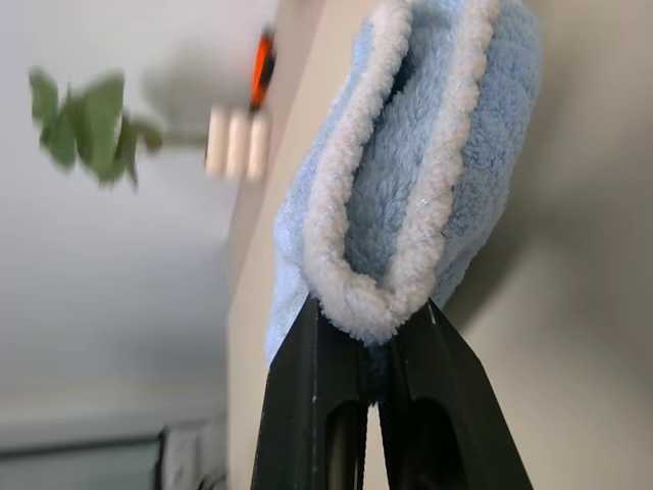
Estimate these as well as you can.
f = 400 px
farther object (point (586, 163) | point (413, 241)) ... point (586, 163)
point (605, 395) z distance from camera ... 106 mm
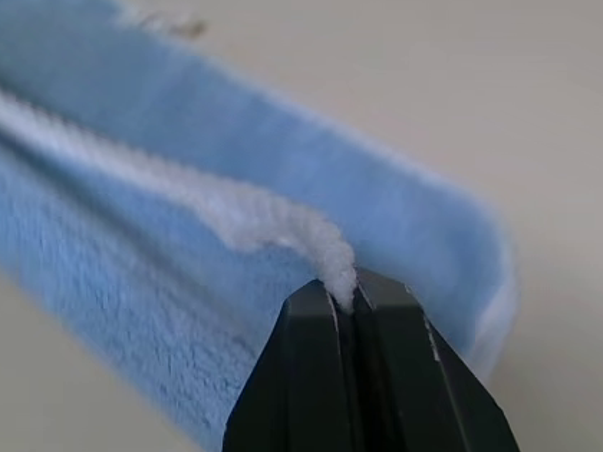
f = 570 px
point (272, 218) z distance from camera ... 95 mm
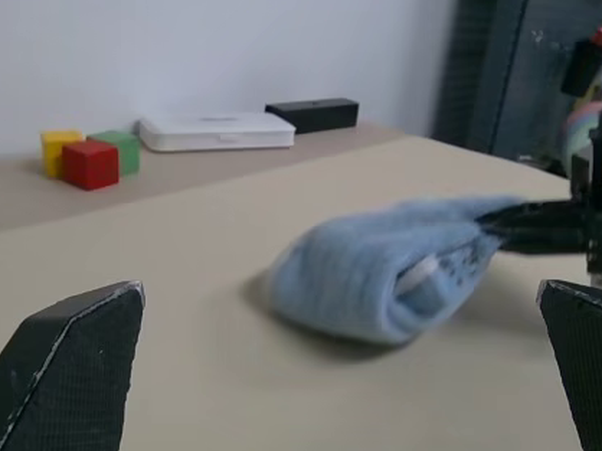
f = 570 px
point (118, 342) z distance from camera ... 90 mm
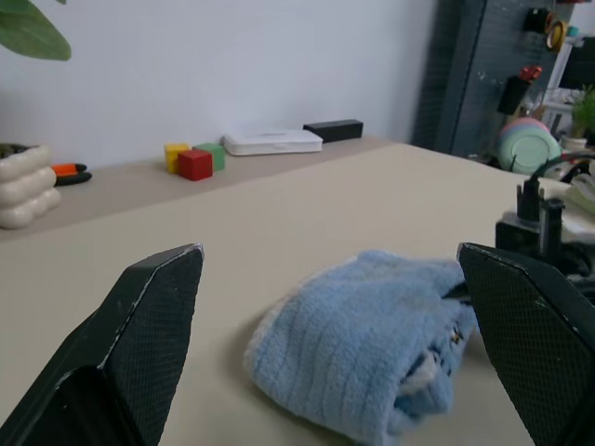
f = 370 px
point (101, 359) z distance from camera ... 56 mm
